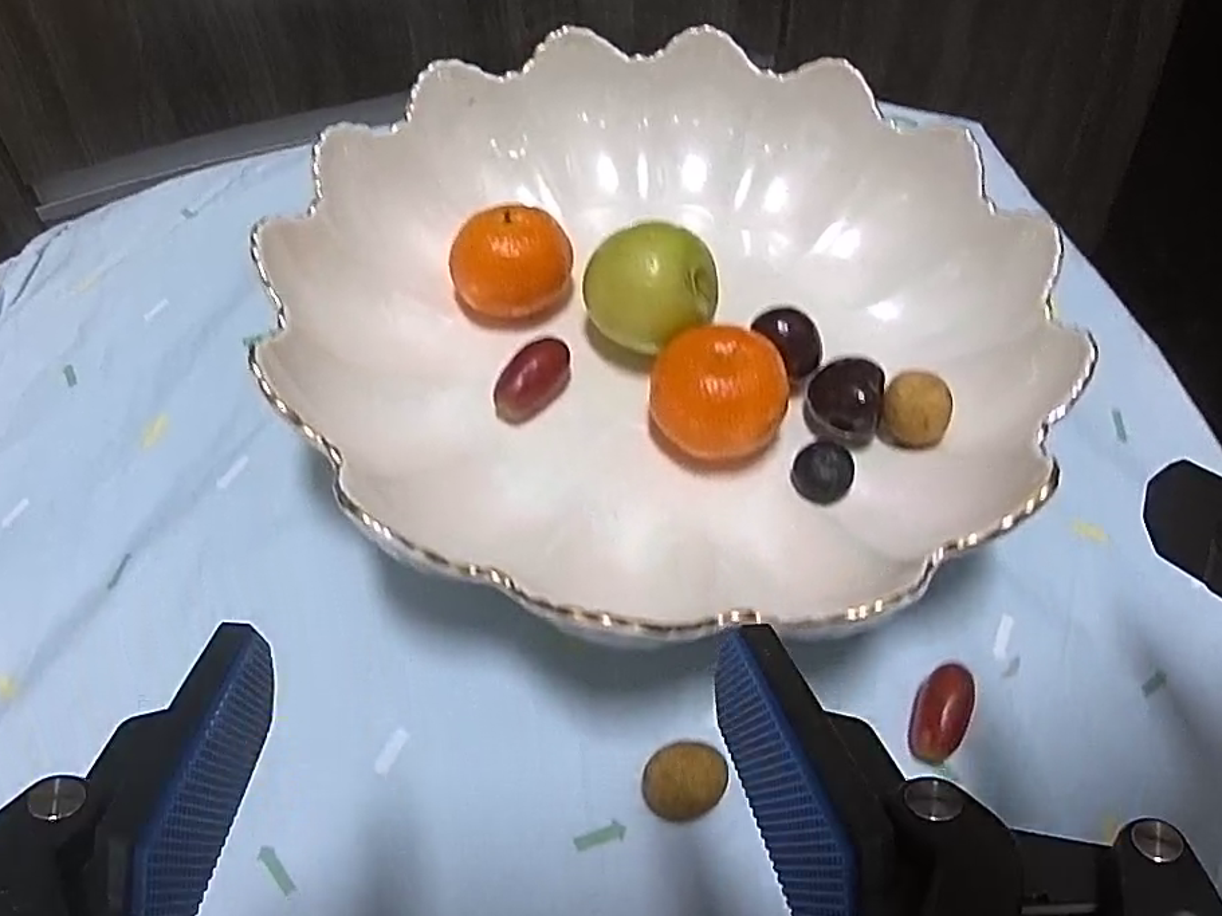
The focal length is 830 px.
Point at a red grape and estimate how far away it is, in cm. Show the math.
Location: (531, 380)
Endpoints: (497, 414), (567, 344)
Size in the image = √((567 − 497)² + (414 − 344)²) = 99 px
Real size ≈ 3.5 cm
Depth = focal length × real size ÷ size in the image = 830 × 3.5 ÷ 99 = 29.3 cm
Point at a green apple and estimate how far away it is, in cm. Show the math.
Location: (651, 286)
Endpoints: (589, 323), (707, 248)
Size in the image = √((707 − 589)² + (323 − 248)²) = 140 px
Real size ≈ 5.1 cm
Depth = focal length × real size ÷ size in the image = 830 × 5.1 ÷ 140 = 30.2 cm
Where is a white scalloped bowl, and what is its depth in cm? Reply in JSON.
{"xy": [971, 264], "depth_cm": 28.1}
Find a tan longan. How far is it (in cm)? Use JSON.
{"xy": [684, 779], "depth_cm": 19.9}
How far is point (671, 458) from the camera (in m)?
0.28
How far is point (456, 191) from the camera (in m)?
0.34
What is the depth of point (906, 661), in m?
0.23
